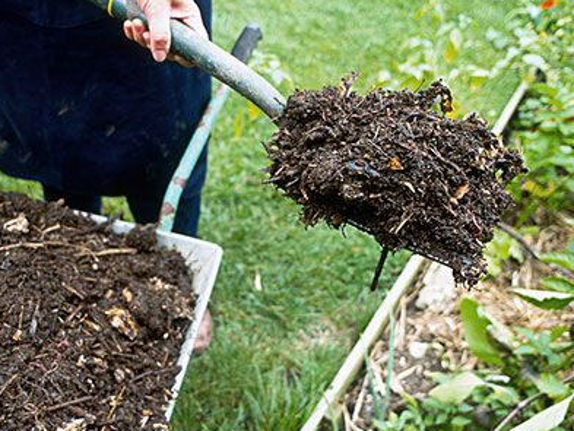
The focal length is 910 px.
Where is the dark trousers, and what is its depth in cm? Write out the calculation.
Position in the image: (148, 200)
Endpoints: (46, 200), (200, 200)
Size in the image = 200 - 46 = 154 px
Real size: about 31.0 cm
Depth = focal length * real size / size in the image = 910 * 31.0 / 154 = 183.2 cm
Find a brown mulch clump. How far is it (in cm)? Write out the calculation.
Position in the image: (396, 170)
Endpoints: (279, 126), (504, 208)
Size in the image = sqrt((504 - 279)^2 + (208 - 126)^2) = 239 px
Real size: about 31.5 cm
Depth = focal length * real size / size in the image = 910 * 31.5 / 239 = 119.9 cm
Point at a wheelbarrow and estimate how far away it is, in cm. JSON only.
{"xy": [184, 159], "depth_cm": 152.1}
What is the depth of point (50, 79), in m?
1.523
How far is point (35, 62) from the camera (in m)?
1.505
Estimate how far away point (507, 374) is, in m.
1.833
